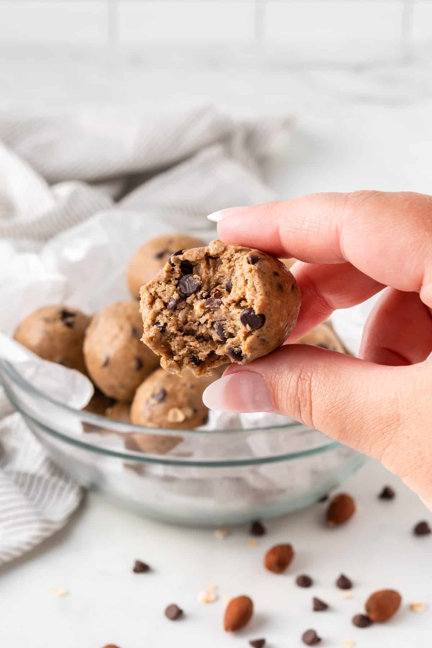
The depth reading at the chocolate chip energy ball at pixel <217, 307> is 0.25 meters.
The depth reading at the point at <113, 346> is 0.33 meters.
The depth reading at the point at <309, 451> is 0.31 meters.
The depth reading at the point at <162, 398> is 0.31 meters.
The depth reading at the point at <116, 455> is 0.31 meters.
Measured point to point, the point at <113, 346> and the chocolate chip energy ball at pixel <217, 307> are 0.08 meters apart.
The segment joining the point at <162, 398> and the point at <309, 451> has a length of 0.04 meters.
